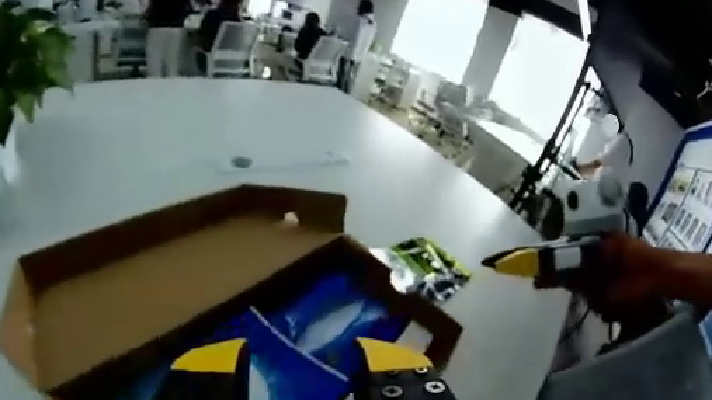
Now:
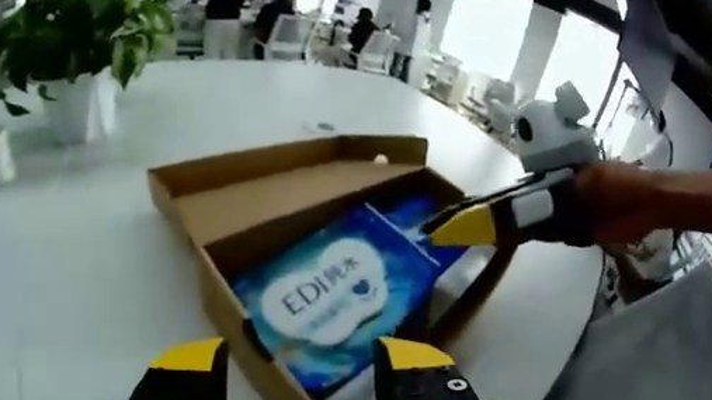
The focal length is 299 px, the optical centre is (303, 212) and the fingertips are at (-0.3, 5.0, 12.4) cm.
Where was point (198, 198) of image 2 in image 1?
[67, 291]
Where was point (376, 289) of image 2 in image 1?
out of view
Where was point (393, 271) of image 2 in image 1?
[282, 396]
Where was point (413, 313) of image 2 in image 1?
out of view
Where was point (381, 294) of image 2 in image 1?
out of view
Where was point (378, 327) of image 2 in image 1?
out of view
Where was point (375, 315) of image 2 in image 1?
out of view
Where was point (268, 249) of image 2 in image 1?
[132, 373]
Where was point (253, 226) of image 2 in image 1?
[114, 358]
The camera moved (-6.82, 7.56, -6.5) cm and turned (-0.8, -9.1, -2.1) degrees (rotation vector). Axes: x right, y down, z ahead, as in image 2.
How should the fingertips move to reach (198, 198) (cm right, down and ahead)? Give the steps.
Same point in image 1: (67, 291)
Lens distortion: too large to triangulate
Depth ≈ 30.6 cm
Right of the camera ≈ -11.3 cm
Down from the camera ≈ -1.4 cm
Offset = (right, down, depth) − fingertips = (-11.3, -1.4, 30.6) − (-0.3, 5.0, 12.4) = (-11.0, -6.4, 18.2) cm
Is that point where the fingertips would close? no
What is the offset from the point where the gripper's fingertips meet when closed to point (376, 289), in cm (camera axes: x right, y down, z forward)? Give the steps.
Same point in image 1: out of view, so can't triangulate
Depth ≈ 23.3 cm
Right of the camera ≈ 6.0 cm
Down from the camera ≈ 6.4 cm
Offset = (right, down, depth) − fingertips = (6.0, 6.4, 23.3) − (-0.3, 5.0, 12.4) = (6.3, 1.4, 10.9) cm
Is that point where the fingertips would close? no
